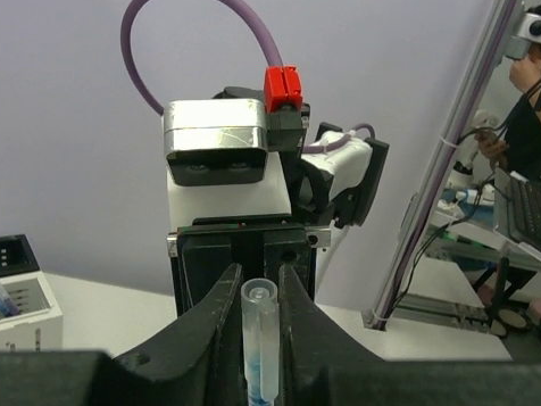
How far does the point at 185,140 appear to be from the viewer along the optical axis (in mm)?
177

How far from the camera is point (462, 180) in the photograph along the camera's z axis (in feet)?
6.151

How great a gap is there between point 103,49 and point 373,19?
0.448 m

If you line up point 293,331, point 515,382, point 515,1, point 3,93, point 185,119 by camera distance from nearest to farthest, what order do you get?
point 515,382 → point 293,331 → point 185,119 → point 515,1 → point 3,93

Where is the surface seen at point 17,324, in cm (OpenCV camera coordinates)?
(-33.1, 15.9, 57.7)

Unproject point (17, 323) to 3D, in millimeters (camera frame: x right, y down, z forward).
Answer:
(-331, 158, 577)

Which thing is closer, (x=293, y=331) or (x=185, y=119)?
(x=293, y=331)

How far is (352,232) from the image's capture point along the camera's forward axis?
0.883 meters

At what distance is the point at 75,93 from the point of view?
2.569ft

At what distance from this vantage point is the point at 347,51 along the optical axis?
29.22 inches

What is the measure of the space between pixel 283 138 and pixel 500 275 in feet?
3.386

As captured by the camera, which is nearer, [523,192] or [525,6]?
[525,6]

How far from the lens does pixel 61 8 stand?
0.728 m

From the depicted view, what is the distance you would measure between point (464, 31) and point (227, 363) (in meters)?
0.776

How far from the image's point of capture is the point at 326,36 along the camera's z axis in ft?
2.408

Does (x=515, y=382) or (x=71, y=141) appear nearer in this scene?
(x=515, y=382)

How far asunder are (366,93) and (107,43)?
0.444 metres

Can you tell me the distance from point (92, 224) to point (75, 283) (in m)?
0.120

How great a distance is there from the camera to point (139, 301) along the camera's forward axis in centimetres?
86.1

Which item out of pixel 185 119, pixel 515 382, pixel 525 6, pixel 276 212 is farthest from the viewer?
pixel 525 6

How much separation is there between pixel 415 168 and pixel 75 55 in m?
0.630

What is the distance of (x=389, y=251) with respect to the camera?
0.902m

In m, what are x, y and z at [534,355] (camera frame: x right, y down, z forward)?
(1.467, 0.845, 2.372)
